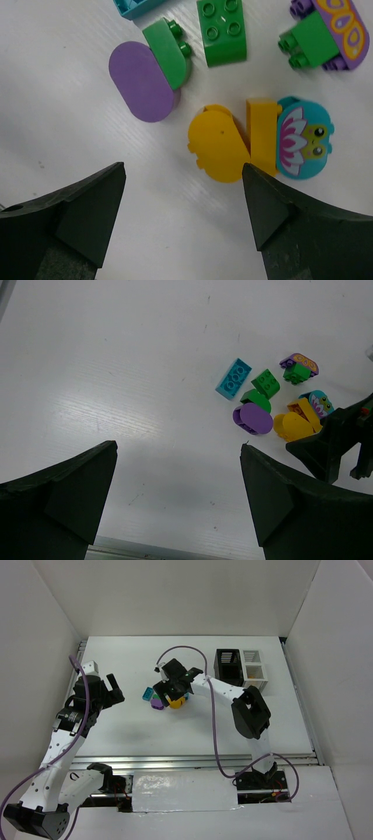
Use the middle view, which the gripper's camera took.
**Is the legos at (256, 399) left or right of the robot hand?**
Right.

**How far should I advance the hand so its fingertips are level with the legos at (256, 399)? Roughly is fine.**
19 cm.

